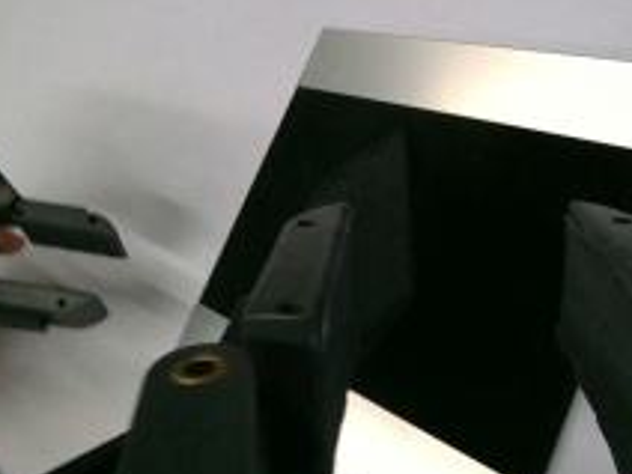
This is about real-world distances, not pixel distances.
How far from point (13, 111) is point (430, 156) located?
0.33 m

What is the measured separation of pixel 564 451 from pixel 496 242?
65mm

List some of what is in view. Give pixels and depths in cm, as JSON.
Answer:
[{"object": "plate", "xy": [490, 96], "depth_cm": 22.1}]

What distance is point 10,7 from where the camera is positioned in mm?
505

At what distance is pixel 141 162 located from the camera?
0.34m

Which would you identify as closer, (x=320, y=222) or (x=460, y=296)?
(x=320, y=222)

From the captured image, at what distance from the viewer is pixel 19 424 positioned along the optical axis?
0.34 meters

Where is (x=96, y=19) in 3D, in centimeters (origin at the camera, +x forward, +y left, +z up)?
(42.0, 13.5, 13.7)

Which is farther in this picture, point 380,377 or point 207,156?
point 207,156

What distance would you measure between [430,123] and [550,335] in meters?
0.09

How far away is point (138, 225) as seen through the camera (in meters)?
0.33

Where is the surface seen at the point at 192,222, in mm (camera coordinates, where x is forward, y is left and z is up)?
(304, 55, 7)

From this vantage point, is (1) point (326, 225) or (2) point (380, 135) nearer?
(1) point (326, 225)

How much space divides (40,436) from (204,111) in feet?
0.56

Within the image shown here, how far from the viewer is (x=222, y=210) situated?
294 millimetres

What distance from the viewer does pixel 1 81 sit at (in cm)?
46.9

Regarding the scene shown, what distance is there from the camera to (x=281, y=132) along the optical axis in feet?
0.92

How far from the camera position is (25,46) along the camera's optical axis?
467mm
